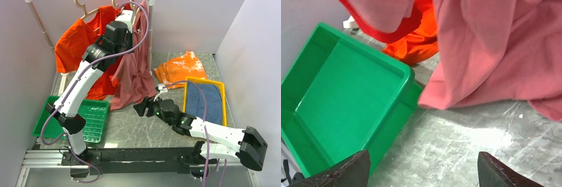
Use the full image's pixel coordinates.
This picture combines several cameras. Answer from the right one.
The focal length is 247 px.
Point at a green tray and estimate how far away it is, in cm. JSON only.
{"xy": [333, 98], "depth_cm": 55.1}
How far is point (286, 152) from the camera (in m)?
0.588
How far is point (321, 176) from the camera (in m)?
0.102
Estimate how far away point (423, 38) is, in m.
0.417
